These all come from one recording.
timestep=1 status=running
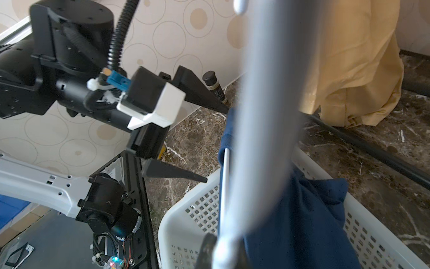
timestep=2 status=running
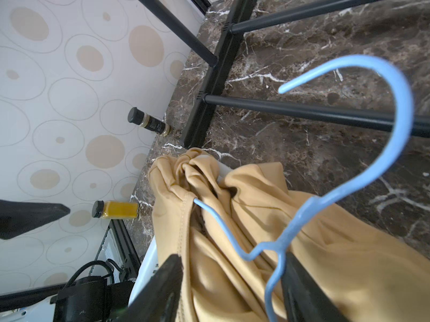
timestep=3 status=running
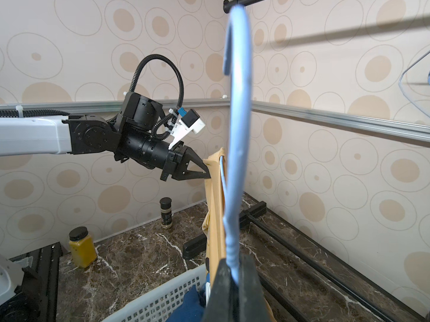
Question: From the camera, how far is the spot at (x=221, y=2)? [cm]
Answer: 77.3 centimeters.

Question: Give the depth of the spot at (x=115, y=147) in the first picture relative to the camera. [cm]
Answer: 77.1 centimeters.

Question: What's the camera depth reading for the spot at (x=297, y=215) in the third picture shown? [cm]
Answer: 77.7 centimeters.

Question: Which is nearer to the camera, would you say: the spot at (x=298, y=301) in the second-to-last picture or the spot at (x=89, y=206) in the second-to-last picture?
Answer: The spot at (x=298, y=301) in the second-to-last picture.

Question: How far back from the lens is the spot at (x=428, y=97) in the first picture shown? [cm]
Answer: 39.6 centimeters.

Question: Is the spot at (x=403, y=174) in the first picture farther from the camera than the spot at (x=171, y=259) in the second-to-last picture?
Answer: Yes.

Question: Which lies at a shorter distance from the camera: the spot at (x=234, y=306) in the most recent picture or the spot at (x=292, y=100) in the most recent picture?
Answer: The spot at (x=234, y=306) in the most recent picture.

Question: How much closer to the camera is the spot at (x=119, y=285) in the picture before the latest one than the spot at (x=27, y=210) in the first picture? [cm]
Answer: 32.8 centimeters.

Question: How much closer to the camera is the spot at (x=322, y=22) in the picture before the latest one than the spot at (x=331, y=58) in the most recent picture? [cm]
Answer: 25.9 centimeters.

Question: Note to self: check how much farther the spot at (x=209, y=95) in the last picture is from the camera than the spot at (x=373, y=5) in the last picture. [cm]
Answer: 43.5 centimeters.

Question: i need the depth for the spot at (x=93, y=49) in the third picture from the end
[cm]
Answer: 21.1 centimeters.

